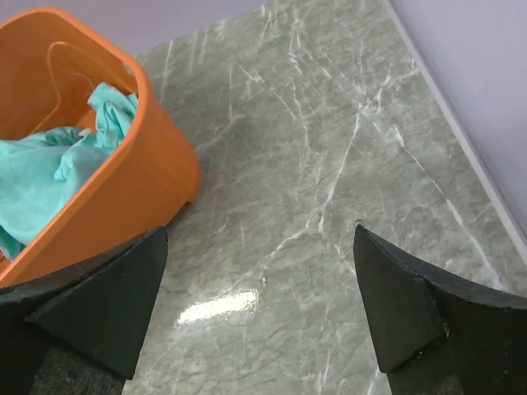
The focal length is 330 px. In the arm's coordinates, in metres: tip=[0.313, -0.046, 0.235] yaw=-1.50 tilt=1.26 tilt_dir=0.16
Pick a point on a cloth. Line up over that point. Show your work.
Cloth: at (44, 166)
Where the gripper would land: (318, 286)
Gap right in the picture ≈ -0.328 m
Gap up in the picture ≈ 0.142 m
Picture right, in the arm's axes = (cos(yaw), sin(yaw)) = (cos(-1.50), sin(-1.50)) = (0.071, -0.997)
Picture up, in the arm's axes = (-sin(yaw), cos(yaw)) = (0.997, 0.071)
Move = gap right × picture right + gap up × picture up = -0.328 × (0.071, -0.997) + 0.142 × (0.997, 0.071) = (0.118, 0.337) m
Target = tip + move = (0.313, -0.046) + (0.118, 0.337) = (0.431, 0.291) m
Distance to move = √(0.118² + 0.337²) = 0.357 m
Lined up already (within 0.02 m)? 0.357 ≥ 0.02, so no
